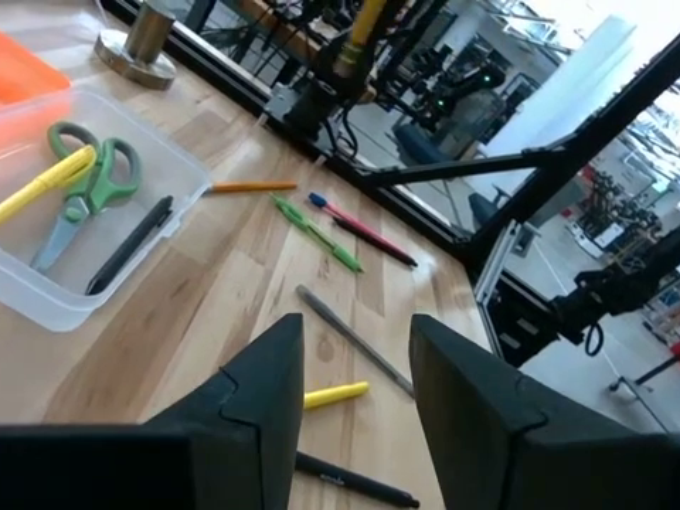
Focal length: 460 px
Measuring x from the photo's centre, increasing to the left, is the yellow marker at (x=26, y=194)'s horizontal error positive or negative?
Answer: positive
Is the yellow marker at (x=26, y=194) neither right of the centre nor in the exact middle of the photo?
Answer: yes
